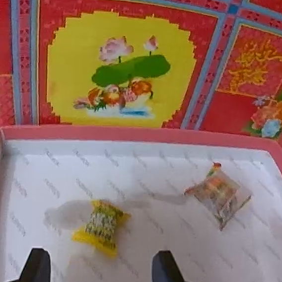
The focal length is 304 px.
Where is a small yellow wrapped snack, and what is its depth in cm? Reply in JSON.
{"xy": [101, 226], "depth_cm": 21.1}
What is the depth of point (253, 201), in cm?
26.6
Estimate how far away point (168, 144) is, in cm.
27.9
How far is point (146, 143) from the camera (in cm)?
27.7
